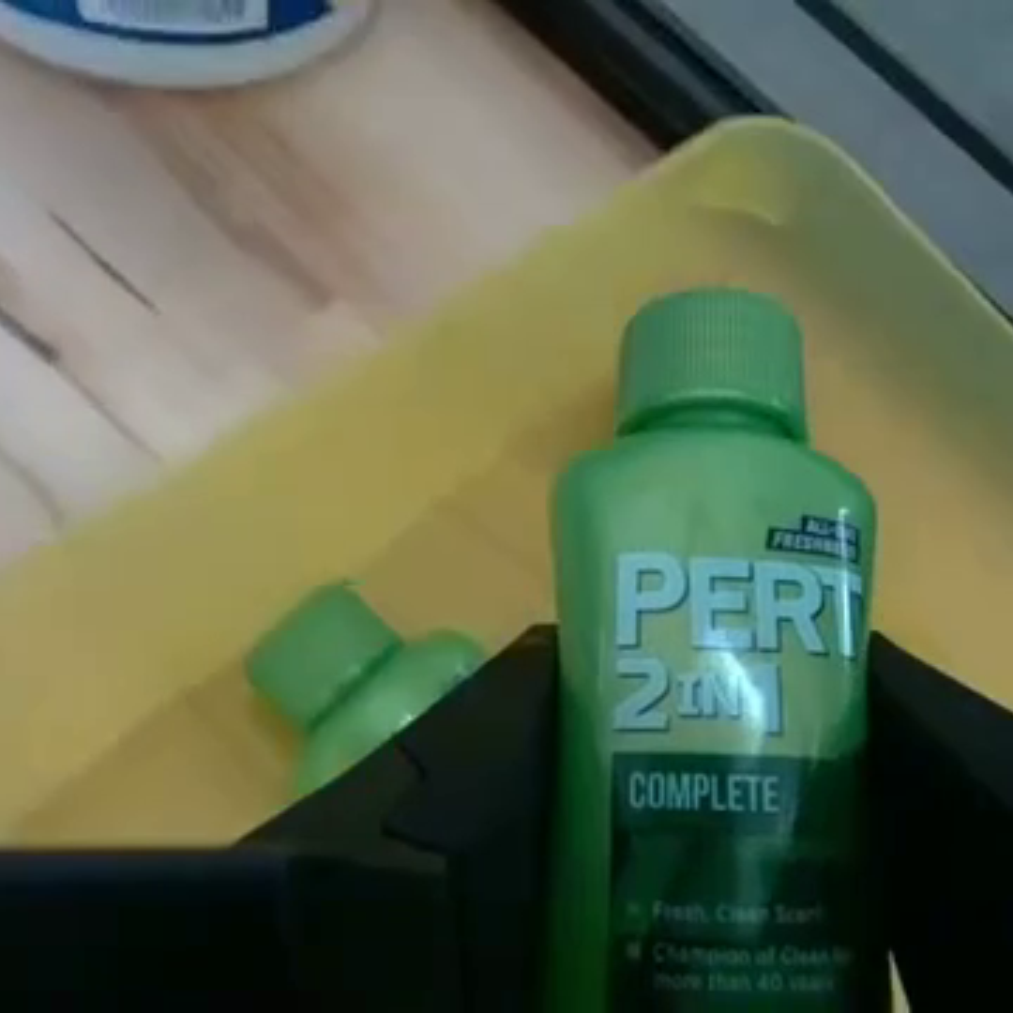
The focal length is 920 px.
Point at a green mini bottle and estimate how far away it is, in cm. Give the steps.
Position in the image: (710, 521)
Edge pixels: (560, 652), (864, 648)
Span in pixels = √((864 - 560)² + (652 - 648)²) = 304 px
Actual span ≈ 3.0 cm
Depth = focal length × actual span / span in pixels = 920 × 3.0 / 304 = 9.1 cm
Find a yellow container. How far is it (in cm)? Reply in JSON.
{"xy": [46, 718], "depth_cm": 15.3}
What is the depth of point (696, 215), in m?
0.16
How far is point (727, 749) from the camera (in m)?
0.08
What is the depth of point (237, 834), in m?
0.15
